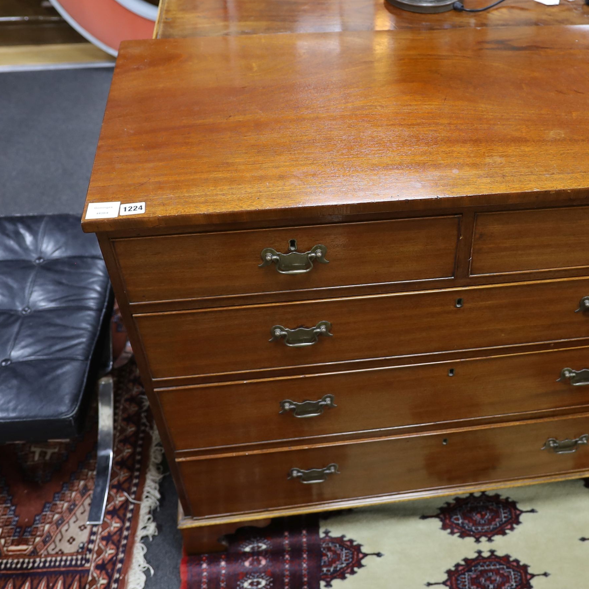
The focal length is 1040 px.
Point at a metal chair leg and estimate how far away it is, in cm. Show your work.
Location: (104, 449)
Edges: (98, 524), (108, 373)
Size in pixels = sqrt((108 - 98)^2 + (524 - 373)^2) = 151 px
Actual size: about 26.6 cm
Depth = focal length * actual size / size in pixels = 1040 * 26.6 / 151 = 183.2 cm
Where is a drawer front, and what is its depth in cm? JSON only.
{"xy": [426, 323], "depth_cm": 156.1}
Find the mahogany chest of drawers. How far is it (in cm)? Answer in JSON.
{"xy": [424, 257], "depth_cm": 146.6}
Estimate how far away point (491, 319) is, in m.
1.58
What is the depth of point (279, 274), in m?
1.44
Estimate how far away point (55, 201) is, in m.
2.46
